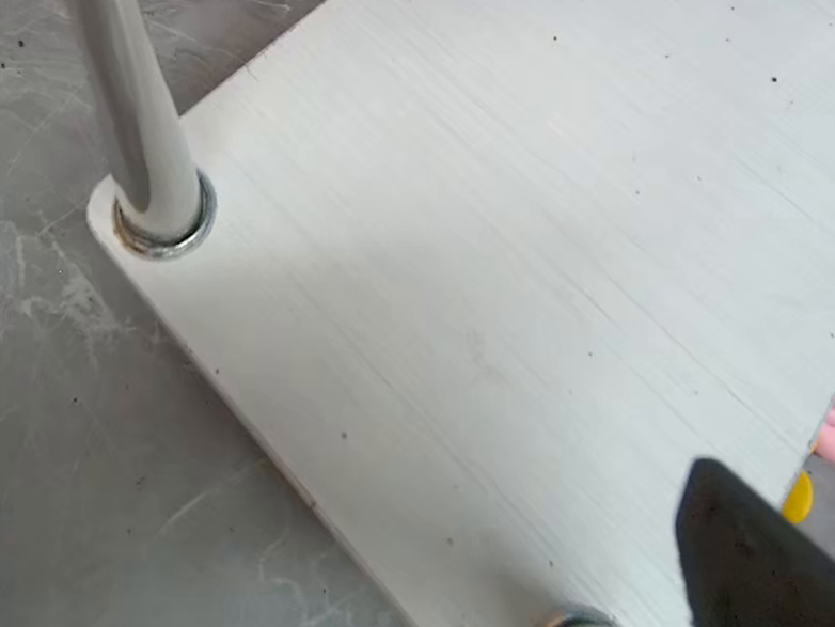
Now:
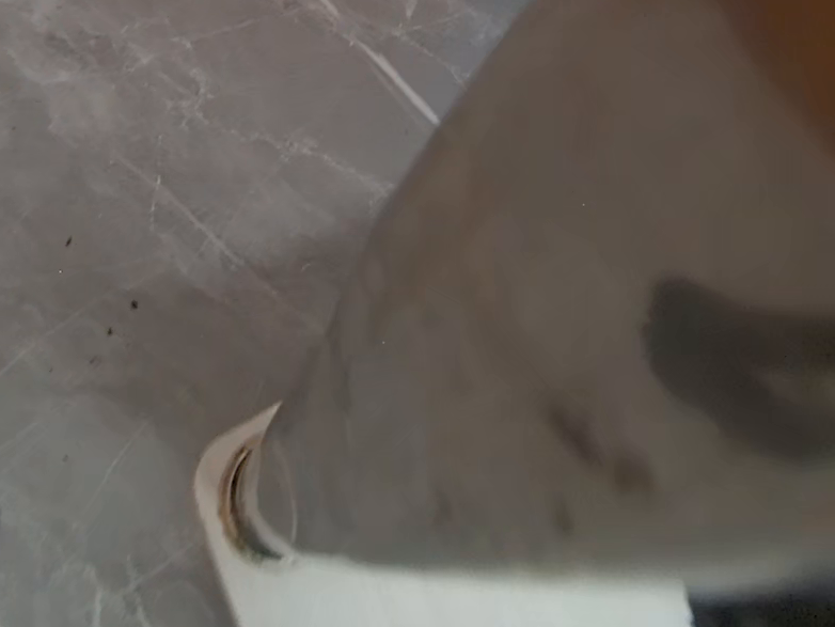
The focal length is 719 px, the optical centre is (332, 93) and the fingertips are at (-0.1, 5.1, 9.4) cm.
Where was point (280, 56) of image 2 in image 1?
out of view
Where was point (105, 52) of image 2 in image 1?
out of view
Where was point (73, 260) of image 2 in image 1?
out of view
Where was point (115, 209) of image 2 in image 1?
out of view
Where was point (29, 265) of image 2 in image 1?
out of view
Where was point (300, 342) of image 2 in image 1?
[169, 47]
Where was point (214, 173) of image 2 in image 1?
out of view
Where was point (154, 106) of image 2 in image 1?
out of view
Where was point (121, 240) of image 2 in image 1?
[4, 1]
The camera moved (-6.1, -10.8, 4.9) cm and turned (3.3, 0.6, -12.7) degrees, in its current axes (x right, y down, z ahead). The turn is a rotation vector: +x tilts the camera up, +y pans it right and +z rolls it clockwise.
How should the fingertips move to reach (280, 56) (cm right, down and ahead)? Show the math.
Same point in image 1: out of view, so can't triangulate
Depth by eye: about 34.8 cm
Right of the camera = (x - centre x) * depth / focal length = (280 - 332) * 34.8 / 719 = -2.5 cm
Down from the camera = (y - centre y) * depth / focal length = (56 - 93) * 34.8 / 719 = -1.8 cm
Offset = (right, down, depth) - fingertips = (-2.5, -1.8, 34.8) - (-0.1, 5.1, 9.4) = (-2.4, -6.9, 25.4) cm
Between the fingers? no
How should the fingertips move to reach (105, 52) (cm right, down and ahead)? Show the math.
Same point in image 1: out of view, so can't triangulate
Depth by eye: about 32.8 cm
Right of the camera: about -10.3 cm
Down from the camera: about -1.7 cm
Offset = (right, down, depth) - fingertips = (-10.3, -1.7, 32.8) - (-0.1, 5.1, 9.4) = (-10.2, -6.8, 23.4) cm
Between the fingers? no
